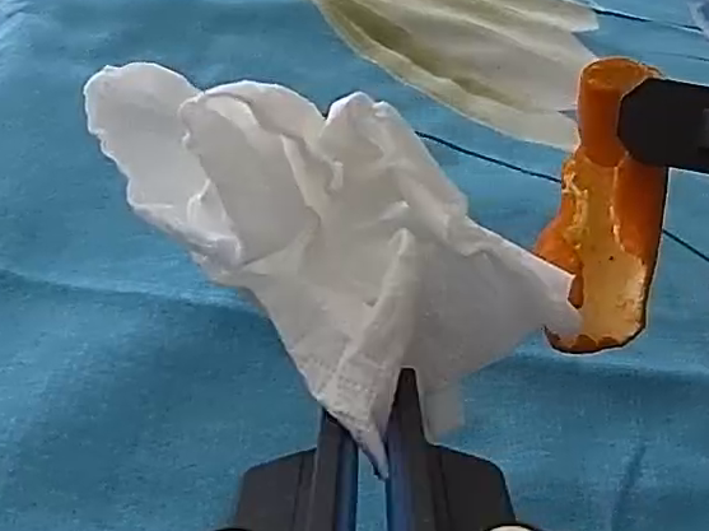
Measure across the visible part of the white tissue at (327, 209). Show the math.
Real size: about 4.1 cm
Endpoints: (244, 290), (410, 130)
Size in the image = sqrt((410 - 244)^2 + (290 - 130)^2) = 231 px
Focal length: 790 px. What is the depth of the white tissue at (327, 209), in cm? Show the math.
Distance = focal length * real size / size in the image = 790 * 4.1 / 231 = 14.0 cm
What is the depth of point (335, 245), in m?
0.126
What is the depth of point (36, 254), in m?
0.187
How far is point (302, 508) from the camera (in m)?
0.089
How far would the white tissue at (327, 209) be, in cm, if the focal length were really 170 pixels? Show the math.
Distance = focal length * real size / size in the image = 170 * 4.1 / 231 = 3.0 cm
